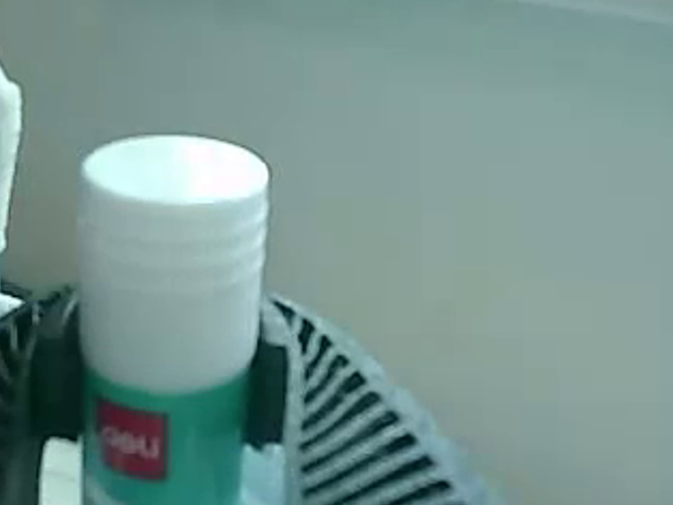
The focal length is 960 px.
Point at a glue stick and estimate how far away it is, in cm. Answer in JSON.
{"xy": [172, 204], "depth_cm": 10.4}
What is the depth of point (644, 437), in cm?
41.7
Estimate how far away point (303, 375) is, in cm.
10.9
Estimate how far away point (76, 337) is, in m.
0.12
